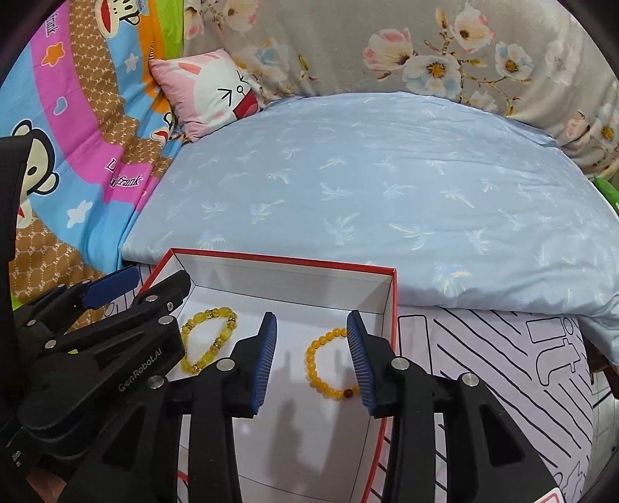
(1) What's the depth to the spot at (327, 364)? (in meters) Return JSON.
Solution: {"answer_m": 0.194}
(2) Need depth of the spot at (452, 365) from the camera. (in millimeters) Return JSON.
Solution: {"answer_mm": 171}
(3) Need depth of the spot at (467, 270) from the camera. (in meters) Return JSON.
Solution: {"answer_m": 0.198}
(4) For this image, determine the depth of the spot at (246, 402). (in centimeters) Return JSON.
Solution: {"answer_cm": 6.1}
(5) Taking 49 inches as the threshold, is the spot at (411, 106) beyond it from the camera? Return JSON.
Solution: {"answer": false}
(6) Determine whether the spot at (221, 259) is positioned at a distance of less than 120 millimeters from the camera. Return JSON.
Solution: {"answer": false}
